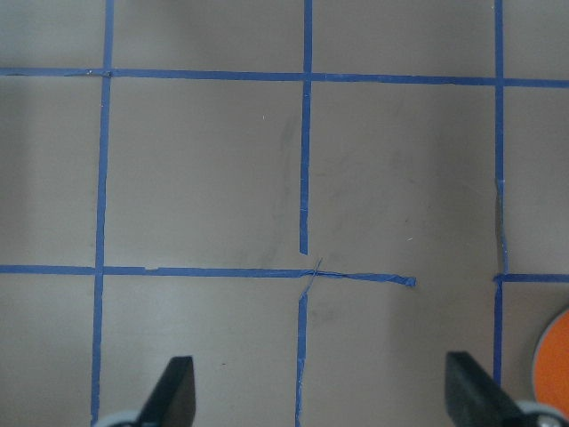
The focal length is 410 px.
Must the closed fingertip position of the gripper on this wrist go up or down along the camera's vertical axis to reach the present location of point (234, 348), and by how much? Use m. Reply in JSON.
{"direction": "down", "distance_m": 0.101}

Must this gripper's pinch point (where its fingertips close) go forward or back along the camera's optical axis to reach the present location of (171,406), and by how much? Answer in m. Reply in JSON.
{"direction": "back", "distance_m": 0.043}

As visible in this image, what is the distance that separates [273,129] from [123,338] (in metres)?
0.306

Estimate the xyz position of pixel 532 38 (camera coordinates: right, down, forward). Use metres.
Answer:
(0.303, -0.216, 0.503)

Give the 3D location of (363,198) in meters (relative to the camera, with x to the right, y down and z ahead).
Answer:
(0.093, -0.020, 0.497)

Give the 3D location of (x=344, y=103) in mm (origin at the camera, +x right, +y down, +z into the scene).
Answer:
(71, -135, 498)

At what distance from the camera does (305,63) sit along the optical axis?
499 millimetres

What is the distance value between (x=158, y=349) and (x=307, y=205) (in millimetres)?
245

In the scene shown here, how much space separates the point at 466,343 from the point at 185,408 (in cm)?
44.9

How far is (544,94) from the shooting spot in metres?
0.502

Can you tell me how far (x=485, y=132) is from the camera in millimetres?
500

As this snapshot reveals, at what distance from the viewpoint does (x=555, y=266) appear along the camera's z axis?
0.498m

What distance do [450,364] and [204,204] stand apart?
1.282ft

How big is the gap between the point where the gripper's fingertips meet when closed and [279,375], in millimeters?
357

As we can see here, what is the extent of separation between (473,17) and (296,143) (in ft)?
0.875

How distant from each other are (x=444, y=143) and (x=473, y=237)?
118mm

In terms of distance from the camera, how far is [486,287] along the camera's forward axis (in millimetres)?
497

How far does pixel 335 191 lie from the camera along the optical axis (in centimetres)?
49.6

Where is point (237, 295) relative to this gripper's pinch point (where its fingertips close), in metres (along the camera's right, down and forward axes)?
(-0.069, 0.038, 0.332)

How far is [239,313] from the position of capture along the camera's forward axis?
0.492 m

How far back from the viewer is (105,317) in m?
0.489

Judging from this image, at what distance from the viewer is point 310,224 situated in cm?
49.5
